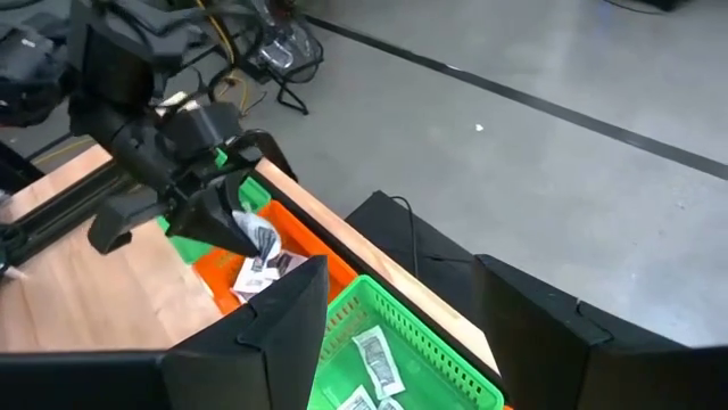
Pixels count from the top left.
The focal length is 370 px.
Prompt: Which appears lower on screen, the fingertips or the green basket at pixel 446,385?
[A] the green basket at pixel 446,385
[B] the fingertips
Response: A

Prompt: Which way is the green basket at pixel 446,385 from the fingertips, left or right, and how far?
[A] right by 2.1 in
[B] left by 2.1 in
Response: A

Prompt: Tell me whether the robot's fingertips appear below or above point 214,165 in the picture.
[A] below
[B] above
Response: A

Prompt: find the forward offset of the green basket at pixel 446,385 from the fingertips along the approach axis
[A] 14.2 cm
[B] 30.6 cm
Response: A

